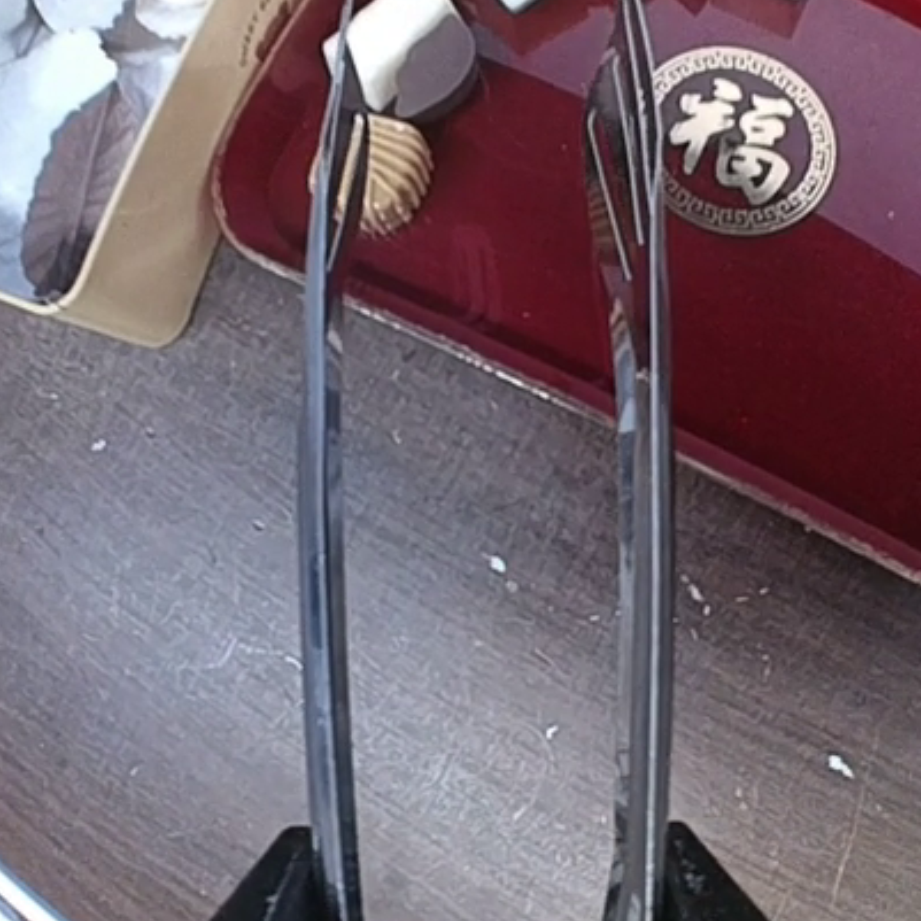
If the red tray at pixel x=903, y=357 swapped spots with whatever lies at the centre of the frame, would the red tray at pixel x=903, y=357 head left or right?
A) left
B) right

A)

Is the claim 'the red tray at pixel x=903, y=357 is not on the left side of the photo' correct?
A) yes
B) no

A)

